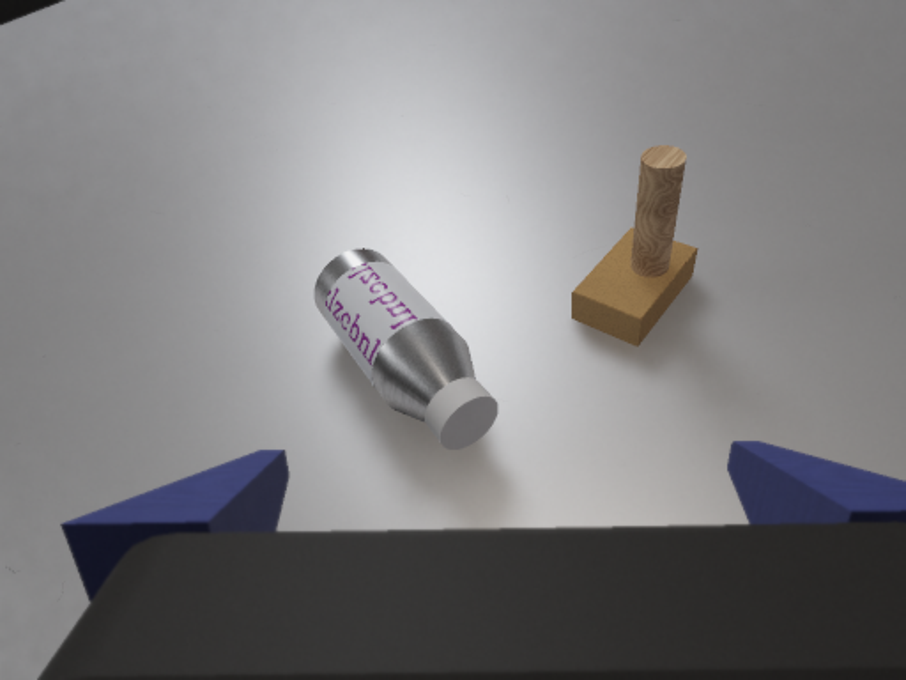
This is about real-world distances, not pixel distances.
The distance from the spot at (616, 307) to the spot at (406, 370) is 4 inches.
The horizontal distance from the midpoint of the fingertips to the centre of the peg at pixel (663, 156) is 7 inches.
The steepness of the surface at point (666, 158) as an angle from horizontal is 1 degree.
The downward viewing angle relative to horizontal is 46 degrees.
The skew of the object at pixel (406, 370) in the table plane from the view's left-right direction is 57 degrees.
